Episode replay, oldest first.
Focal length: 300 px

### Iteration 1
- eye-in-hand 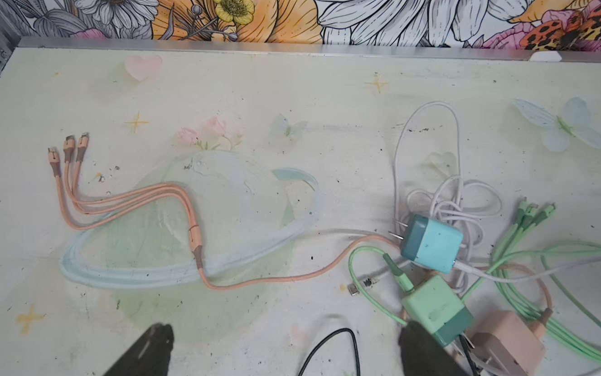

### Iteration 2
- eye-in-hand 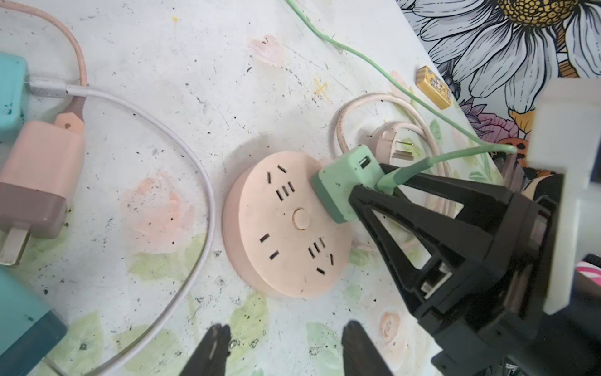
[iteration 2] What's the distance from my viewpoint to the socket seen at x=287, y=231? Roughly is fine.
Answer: 218 millimeters.
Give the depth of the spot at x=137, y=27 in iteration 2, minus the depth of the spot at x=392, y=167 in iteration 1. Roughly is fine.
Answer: -160 millimeters.
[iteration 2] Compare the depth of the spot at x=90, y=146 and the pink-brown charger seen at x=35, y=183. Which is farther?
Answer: The spot at x=90, y=146.
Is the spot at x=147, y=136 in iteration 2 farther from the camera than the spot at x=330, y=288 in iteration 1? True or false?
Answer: False.
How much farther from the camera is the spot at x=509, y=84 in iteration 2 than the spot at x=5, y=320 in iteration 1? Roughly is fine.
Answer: 228 millimeters.
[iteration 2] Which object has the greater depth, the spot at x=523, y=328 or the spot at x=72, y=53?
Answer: The spot at x=72, y=53.
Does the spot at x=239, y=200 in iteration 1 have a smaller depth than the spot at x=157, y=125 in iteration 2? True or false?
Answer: False.
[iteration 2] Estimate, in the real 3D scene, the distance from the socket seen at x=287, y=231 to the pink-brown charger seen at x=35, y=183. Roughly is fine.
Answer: 142 millimeters.
